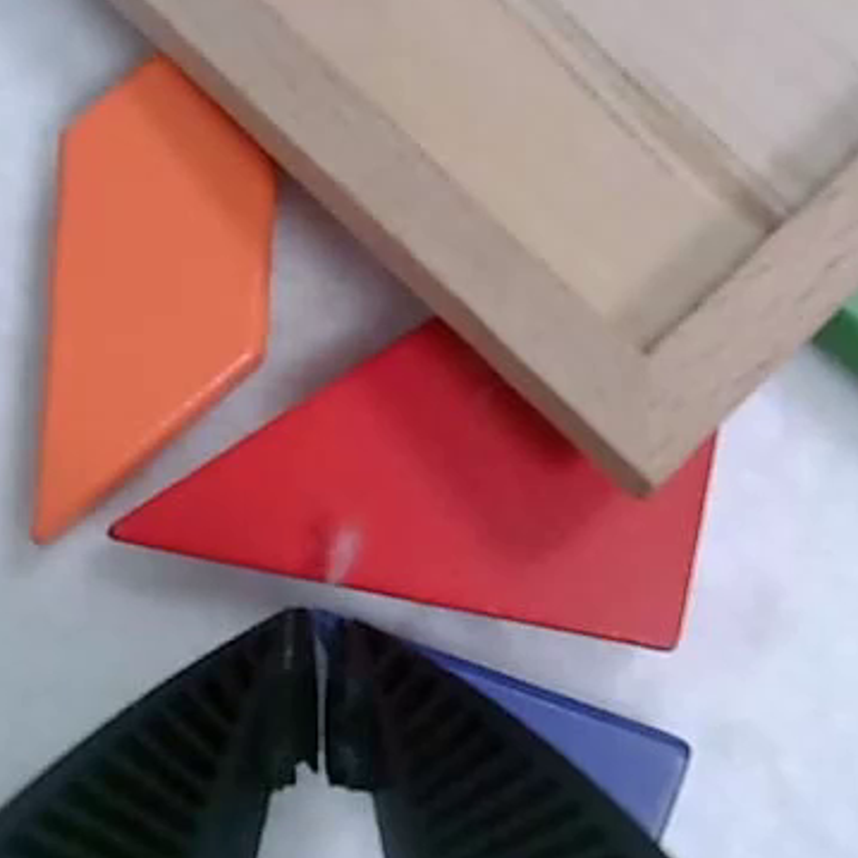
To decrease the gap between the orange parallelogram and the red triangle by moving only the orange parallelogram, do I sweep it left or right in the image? right
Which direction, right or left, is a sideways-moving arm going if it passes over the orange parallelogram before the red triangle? right
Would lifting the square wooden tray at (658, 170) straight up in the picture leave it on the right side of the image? yes
